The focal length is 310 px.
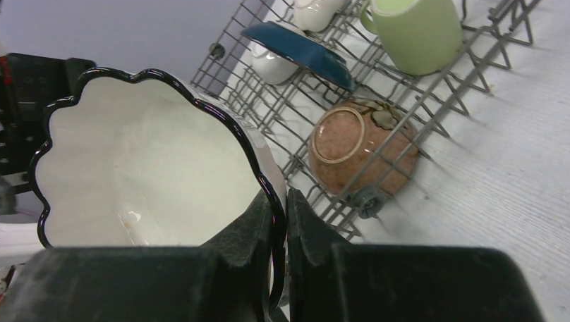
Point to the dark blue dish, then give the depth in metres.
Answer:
[300,50], 0.329 metres

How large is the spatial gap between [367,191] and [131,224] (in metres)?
0.19

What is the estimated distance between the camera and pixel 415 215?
323mm

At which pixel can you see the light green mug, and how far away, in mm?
(413, 29), 297 mm

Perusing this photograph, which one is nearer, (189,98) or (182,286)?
(182,286)

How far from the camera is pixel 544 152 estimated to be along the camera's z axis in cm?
26.4

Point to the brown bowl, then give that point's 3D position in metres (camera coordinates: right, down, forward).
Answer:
(360,149), at (0.076, -0.012, 0.311)

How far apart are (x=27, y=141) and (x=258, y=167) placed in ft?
0.70

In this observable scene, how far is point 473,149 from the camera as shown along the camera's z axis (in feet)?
1.00

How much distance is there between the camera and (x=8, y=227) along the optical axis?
17.42 inches

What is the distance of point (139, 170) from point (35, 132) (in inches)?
4.53

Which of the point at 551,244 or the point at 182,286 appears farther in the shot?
the point at 551,244

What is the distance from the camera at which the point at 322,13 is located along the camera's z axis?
499mm

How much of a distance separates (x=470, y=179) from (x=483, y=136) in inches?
1.80

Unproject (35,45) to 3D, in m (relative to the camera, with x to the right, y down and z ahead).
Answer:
(-0.448, -0.208, 0.543)

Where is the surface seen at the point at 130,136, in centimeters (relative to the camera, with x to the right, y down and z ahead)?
(-8.8, -1.4, 17.5)

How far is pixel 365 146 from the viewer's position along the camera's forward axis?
1.019ft

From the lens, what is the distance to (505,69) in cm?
30.6

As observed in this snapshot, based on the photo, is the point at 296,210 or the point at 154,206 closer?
the point at 296,210

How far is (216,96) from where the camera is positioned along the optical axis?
0.66 meters

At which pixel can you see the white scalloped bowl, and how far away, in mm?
(144, 165), 182 mm

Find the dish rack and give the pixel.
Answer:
(441, 89)
